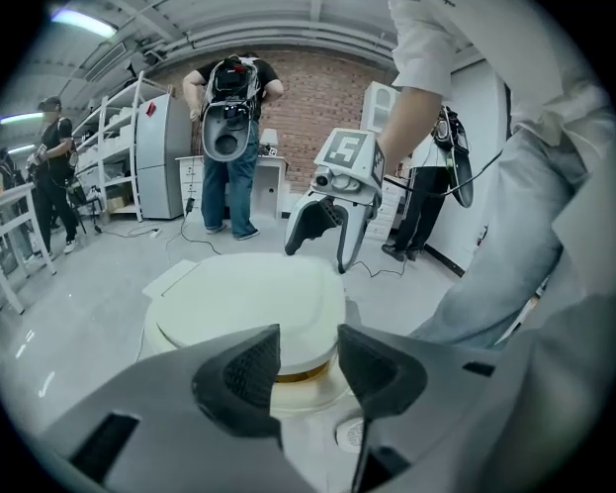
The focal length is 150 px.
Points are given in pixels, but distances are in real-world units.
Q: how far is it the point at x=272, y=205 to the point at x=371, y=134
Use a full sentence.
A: The real-world distance between the point at x=272, y=205 and the point at x=371, y=134 is approximately 6.3 feet.
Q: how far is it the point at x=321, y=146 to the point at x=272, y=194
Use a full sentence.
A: The real-world distance between the point at x=321, y=146 and the point at x=272, y=194 is approximately 3.0 feet.
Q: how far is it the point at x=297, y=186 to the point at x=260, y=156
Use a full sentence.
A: The real-world distance between the point at x=297, y=186 and the point at x=260, y=156 is approximately 2.5 feet.
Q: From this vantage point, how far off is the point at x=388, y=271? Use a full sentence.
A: The camera sees the point at x=388, y=271 at a depth of 3.6 feet.
